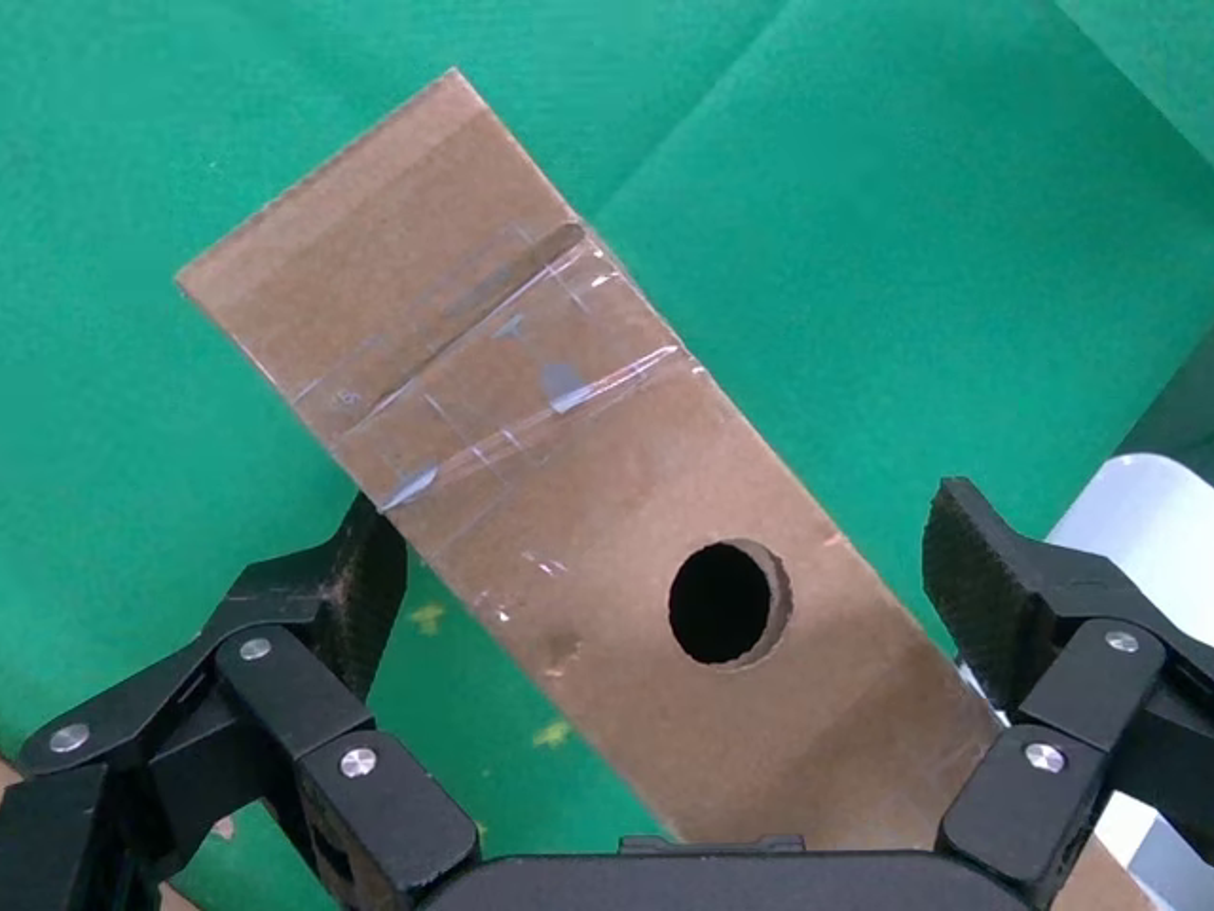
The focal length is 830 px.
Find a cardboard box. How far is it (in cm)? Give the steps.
Pixel: (471, 355)
Edge pixels: (482, 620), (735, 408)
Span in the image = √((735 − 482)² + (620 − 408)²) = 330 px
Physical span ≈ 5.3 cm
Distance = focal length × physical span / span in the image = 830 × 5.3 / 330 = 13.3 cm
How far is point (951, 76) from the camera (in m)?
0.389
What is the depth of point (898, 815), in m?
0.141
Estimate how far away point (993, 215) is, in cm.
39.7
